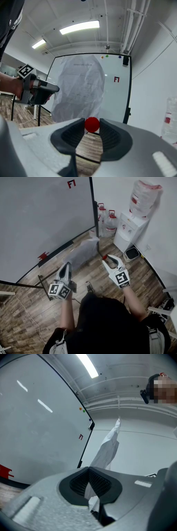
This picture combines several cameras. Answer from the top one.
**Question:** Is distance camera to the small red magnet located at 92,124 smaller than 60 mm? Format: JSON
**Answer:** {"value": false}

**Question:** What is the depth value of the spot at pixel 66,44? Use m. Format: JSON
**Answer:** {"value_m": 2.476}

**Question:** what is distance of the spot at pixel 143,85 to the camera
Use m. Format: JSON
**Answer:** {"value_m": 1.077}

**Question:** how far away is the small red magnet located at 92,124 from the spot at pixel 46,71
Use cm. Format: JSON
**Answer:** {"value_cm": 487.7}

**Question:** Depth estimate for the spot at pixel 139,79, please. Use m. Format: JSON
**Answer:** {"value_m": 1.323}

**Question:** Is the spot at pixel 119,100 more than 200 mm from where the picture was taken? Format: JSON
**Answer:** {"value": true}

